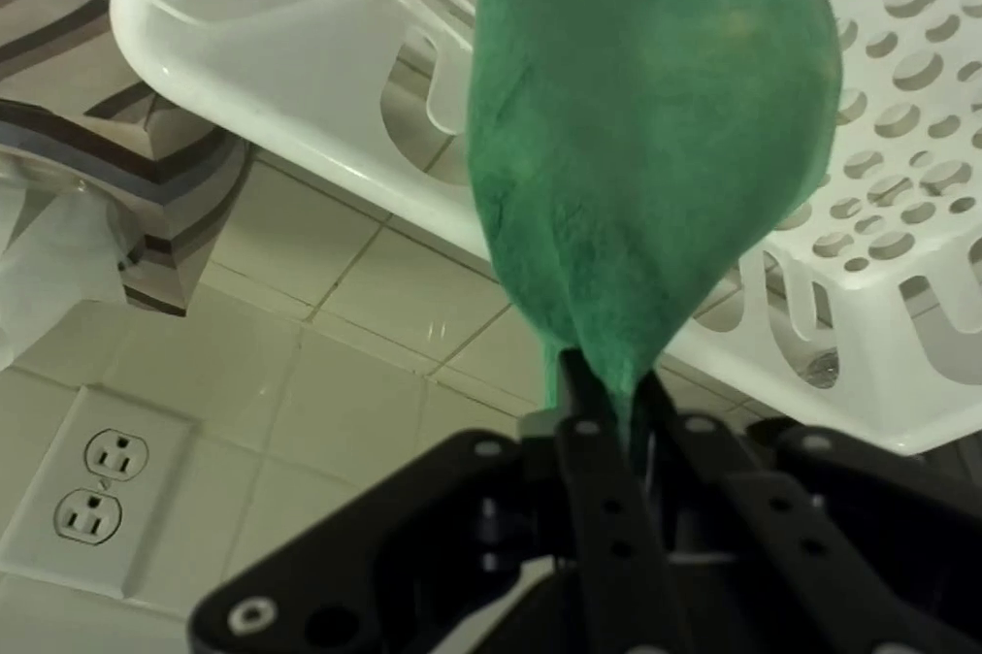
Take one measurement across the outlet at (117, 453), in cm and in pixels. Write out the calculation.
True span ~ 2.7 cm
Edge pixels: (109, 478), (124, 433)
Span in the image = sqrt((124 - 109)**2 + (478 - 433)**2) = 47 px
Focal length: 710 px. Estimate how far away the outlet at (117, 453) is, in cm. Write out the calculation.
Distance from the camera = focal length * true span / span in the image = 710 * 2.7 / 47 = 40.8 cm
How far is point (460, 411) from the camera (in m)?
0.588
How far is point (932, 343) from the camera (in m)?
0.410
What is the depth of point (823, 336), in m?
0.418
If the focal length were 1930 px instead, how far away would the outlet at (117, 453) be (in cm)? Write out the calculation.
Distance from the camera = focal length * true span / span in the image = 1930 * 2.7 / 47 = 110.9 cm
